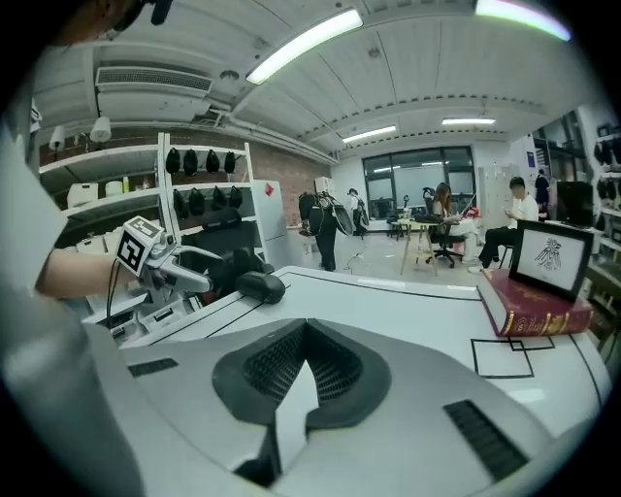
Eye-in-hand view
Check whether the distance from the camera to the spot at [409, 244] exceeds 400 centimetres. Yes or no?
Answer: No
I'd like the distance from the camera to the spot at [214, 227]. Measure in centimetres.
Answer: Close to 115 centimetres.
What is the distance between the camera and the spot at [338, 297] in centimetres?
Answer: 31 centimetres from the camera.
Checking: how far is the spot at [245, 215] from the spot at [214, 227] in centimetres?
Answer: Approximately 75 centimetres.
Check whether the distance from the camera to the spot at [400, 193] exceeds 160 centimetres. Yes or no?
Answer: Yes
Does the camera see the spot at [245, 215] at a greater distance than the spot at [182, 313]? Yes or no?
Answer: Yes
From the camera, how far is the spot at [340, 194] in centimetres?
Answer: Looks like 486 centimetres.
